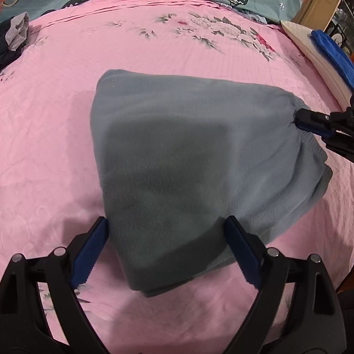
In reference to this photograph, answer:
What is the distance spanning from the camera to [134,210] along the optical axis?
103 millimetres

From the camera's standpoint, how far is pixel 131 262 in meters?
0.09

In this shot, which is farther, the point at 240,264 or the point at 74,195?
the point at 74,195

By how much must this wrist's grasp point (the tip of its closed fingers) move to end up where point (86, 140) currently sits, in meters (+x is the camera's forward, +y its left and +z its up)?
(0.008, 0.075, 0.067)

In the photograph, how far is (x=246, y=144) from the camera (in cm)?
13.6

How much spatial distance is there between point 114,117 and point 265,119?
141mm

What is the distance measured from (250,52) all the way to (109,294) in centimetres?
43.5

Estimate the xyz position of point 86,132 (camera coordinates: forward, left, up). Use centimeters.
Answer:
(14.1, 8.7, 4.3)

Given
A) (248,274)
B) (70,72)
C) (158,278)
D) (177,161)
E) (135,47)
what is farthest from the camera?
(135,47)

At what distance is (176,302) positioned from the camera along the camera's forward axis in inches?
4.21

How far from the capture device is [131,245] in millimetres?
97

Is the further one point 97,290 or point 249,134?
point 249,134

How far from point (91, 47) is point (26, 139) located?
177mm

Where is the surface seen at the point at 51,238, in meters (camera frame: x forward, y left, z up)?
(0.106, 0.106, -0.054)

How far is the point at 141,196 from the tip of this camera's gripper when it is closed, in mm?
35

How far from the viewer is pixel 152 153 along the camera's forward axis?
0.11 meters

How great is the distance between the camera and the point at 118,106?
0.400 ft

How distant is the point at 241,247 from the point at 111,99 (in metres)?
0.15

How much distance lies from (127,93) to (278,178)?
15.8 centimetres

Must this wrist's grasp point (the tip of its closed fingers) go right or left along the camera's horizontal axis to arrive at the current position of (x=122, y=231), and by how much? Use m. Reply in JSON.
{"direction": "left", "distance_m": 0.025}

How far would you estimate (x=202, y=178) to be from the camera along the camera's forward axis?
11.6 cm

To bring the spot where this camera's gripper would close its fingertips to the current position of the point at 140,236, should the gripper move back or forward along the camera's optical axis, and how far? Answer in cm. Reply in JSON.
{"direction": "back", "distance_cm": 3.2}

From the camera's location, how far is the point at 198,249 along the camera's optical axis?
0.10 m

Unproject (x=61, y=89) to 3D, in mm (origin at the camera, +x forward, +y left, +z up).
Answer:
(151, 144, 111)

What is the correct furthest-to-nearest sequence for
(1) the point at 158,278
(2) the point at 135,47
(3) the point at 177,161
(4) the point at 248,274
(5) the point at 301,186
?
(2) the point at 135,47 > (5) the point at 301,186 > (3) the point at 177,161 > (1) the point at 158,278 > (4) the point at 248,274

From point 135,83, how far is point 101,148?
0.07m

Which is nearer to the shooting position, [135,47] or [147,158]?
[147,158]
